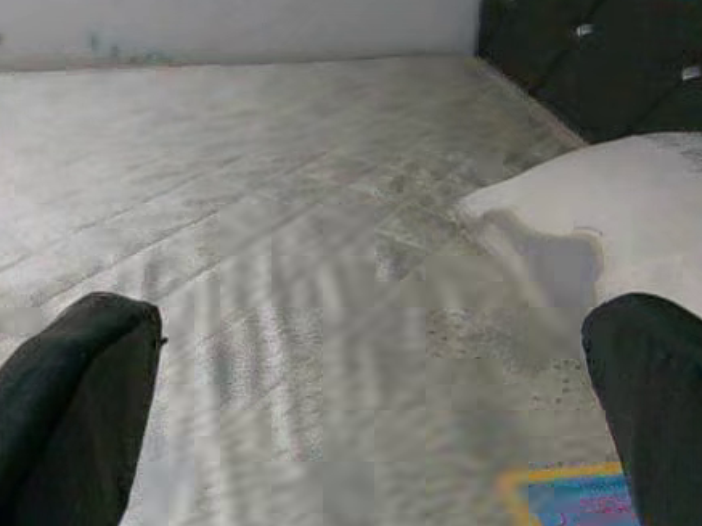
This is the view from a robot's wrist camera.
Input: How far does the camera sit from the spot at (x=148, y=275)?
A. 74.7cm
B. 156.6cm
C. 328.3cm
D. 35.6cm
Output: A
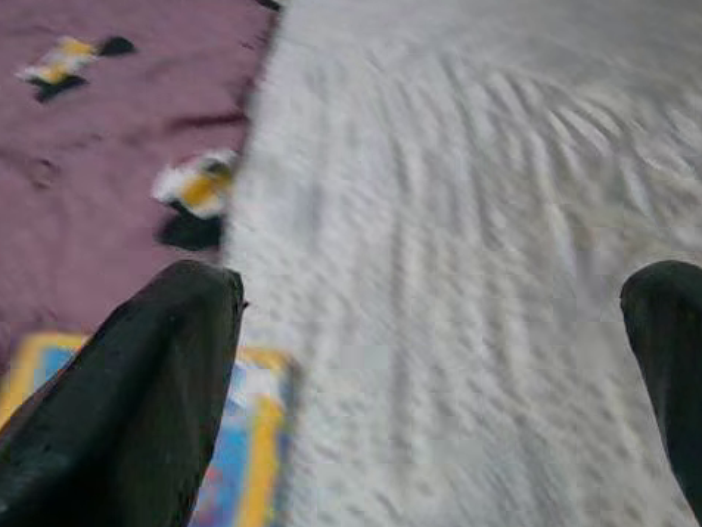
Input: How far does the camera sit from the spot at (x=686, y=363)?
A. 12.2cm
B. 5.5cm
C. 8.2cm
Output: C
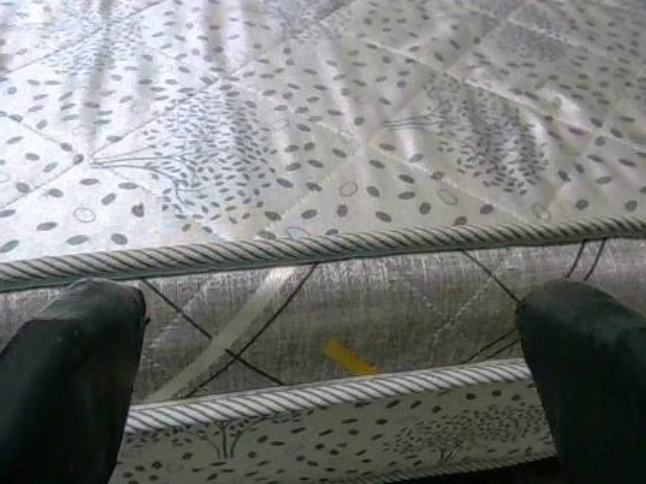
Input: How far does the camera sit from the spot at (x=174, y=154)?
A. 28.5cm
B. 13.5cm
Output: A
